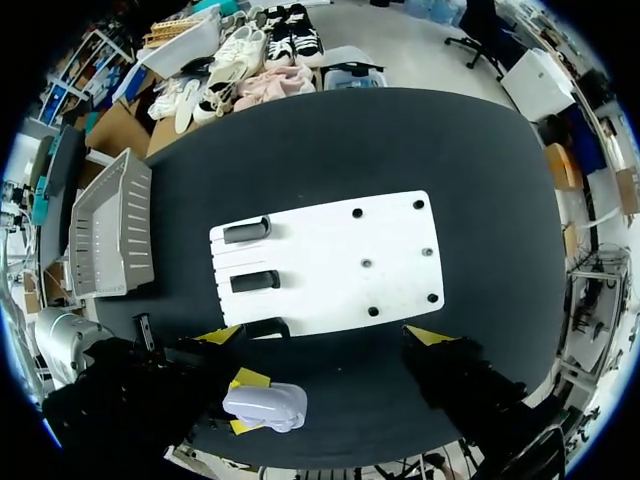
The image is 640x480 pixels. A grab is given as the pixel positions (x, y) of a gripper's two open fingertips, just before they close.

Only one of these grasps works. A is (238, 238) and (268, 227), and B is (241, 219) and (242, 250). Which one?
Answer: B

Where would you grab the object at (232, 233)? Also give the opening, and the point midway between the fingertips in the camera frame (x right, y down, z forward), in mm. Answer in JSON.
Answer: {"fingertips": [[250, 216], [256, 249]], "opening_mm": 42, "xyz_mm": [-89, -23, 252]}

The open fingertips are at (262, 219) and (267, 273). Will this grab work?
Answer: No

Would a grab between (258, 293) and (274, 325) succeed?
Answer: No

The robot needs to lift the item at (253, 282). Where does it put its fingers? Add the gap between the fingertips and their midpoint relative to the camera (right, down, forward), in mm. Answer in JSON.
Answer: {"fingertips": [[257, 262], [263, 296]], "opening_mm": 42, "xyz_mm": [-79, 35, 251]}

